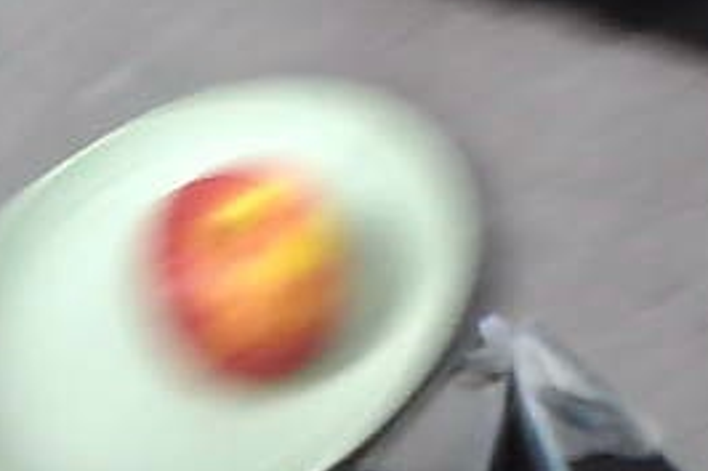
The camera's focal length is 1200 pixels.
Measured from the camera, the farther of the plate at (43, 379) and the apple at (248, 270) is the plate.
Width-wise, the apple at (248, 270) comes in at 67 mm.
The apple at (248, 270) lies at a distance from the plate at (43, 379) of about 119 mm.
